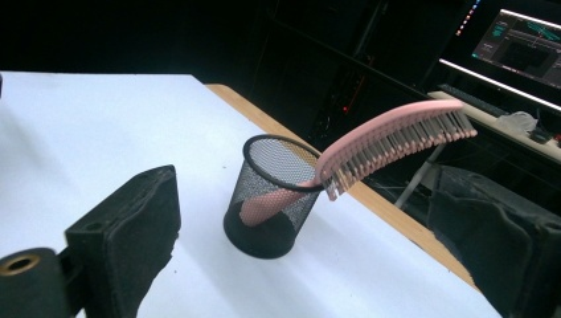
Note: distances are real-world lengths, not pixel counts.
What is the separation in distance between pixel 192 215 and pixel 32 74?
1.144 ft

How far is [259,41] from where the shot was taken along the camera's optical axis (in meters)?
1.41

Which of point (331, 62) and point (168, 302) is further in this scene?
point (331, 62)

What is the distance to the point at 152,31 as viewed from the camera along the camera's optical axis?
1.17m

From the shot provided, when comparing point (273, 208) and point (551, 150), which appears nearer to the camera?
point (273, 208)

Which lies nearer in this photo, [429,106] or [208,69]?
[429,106]

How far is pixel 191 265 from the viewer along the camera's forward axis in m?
0.26

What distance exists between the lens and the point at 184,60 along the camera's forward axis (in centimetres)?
134.0

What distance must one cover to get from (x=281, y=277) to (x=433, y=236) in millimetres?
315

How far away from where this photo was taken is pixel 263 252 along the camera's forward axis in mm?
290

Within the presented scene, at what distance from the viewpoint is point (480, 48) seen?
4.380 feet

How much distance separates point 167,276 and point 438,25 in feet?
5.54

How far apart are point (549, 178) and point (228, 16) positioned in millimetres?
1739

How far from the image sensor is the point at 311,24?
148.6 cm

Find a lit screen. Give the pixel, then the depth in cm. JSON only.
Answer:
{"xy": [528, 36], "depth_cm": 123.0}

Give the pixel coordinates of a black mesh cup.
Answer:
(271, 196)

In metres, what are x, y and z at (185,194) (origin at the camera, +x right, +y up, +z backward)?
(-0.108, -0.039, -0.332)

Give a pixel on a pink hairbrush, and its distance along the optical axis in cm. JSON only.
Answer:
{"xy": [389, 142], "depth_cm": 20.0}

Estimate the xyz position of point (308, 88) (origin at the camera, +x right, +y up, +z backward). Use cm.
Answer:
(16.7, 40.3, -161.3)

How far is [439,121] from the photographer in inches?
7.45
